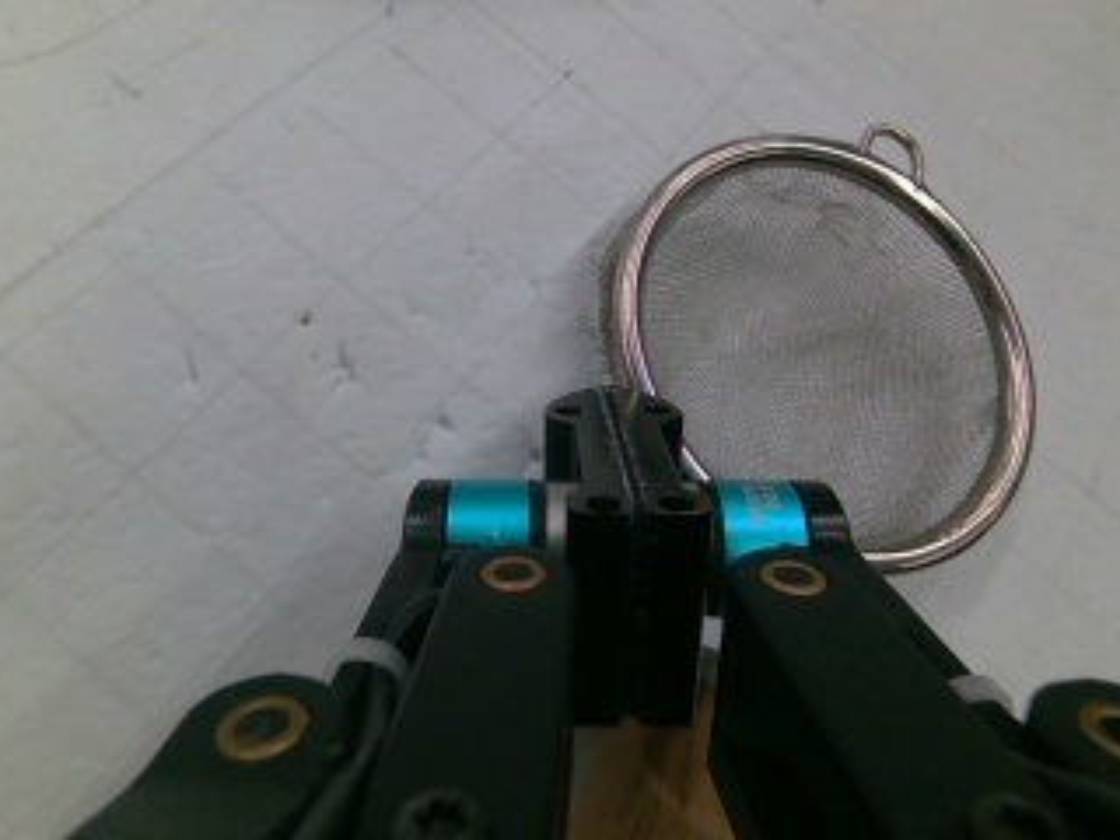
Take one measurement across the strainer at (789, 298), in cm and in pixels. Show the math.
Real span ≈ 6.7 cm
Edges: (701, 155), (947, 554)
Span in pixels = sqrt((947 - 701)^2 + (554 - 155)^2) = 469 px
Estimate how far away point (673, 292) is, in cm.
11.3
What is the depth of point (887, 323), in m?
0.14
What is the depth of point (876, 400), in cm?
13.0
